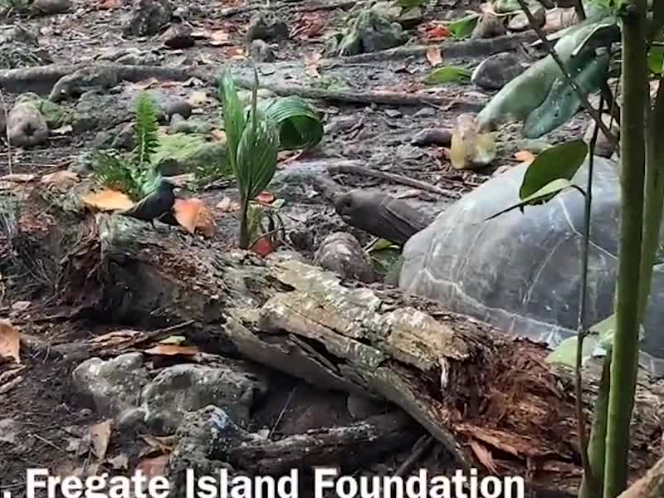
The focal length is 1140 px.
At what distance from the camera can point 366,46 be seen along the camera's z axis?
5.81 metres

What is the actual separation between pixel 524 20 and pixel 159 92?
1934 mm

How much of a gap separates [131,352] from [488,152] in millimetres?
1865

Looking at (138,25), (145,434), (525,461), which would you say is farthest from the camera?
(138,25)

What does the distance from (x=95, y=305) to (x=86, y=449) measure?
1.90 feet

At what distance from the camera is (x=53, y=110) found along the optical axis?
4962 mm

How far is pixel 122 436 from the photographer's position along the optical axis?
2.43 metres

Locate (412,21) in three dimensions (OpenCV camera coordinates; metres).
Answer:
(0.44, -1.24, 6.24)

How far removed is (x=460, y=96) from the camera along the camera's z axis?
4983 mm

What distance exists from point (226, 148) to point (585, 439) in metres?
2.74

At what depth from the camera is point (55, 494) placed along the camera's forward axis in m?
2.29

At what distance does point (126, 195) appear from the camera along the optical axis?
3.51m

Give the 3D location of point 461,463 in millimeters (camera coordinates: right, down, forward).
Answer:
(237, 392, 2101)

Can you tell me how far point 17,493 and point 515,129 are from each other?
2.75 meters

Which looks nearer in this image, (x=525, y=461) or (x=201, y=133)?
(x=525, y=461)

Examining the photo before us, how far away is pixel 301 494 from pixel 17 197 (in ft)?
6.29

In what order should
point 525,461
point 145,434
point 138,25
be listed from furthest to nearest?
point 138,25 > point 145,434 > point 525,461

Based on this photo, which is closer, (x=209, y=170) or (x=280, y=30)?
(x=209, y=170)

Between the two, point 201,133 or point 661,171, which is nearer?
point 661,171

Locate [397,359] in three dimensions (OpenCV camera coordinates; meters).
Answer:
(0.13, 0.21, 2.21)

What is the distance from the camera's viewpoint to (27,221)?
3222 mm

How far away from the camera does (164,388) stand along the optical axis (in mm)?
2473

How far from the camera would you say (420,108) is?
4.94m
